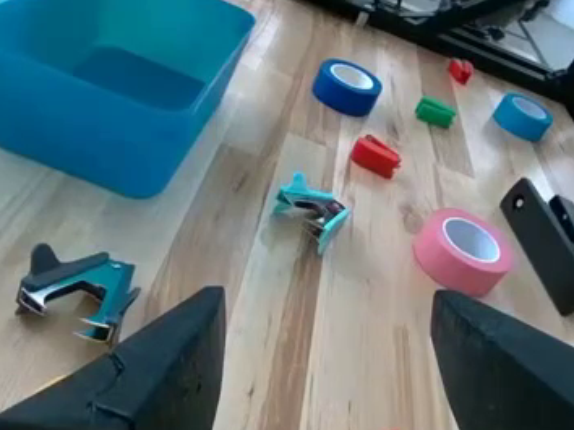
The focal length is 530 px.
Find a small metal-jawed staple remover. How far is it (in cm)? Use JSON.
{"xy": [98, 275], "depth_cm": 24.5}
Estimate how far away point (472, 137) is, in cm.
54.8
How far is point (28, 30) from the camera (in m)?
0.324
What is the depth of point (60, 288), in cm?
22.9
